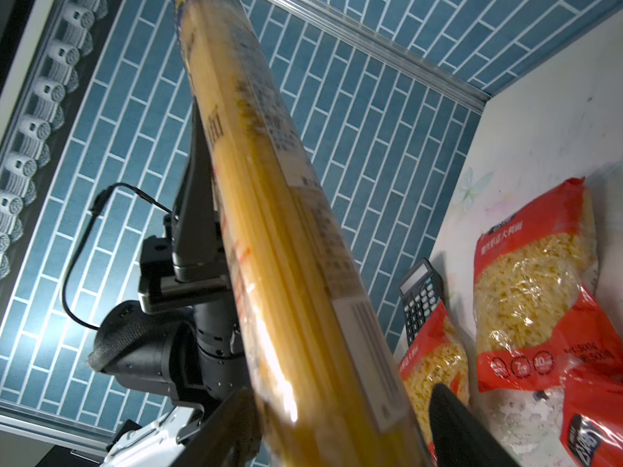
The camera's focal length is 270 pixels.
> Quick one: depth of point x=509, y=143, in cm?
46.8 cm
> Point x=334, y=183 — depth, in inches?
25.6 in
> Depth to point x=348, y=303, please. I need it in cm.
7.0 cm
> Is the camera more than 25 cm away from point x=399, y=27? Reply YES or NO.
YES
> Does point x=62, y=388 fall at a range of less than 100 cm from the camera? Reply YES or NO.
YES
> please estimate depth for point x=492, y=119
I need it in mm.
552 mm
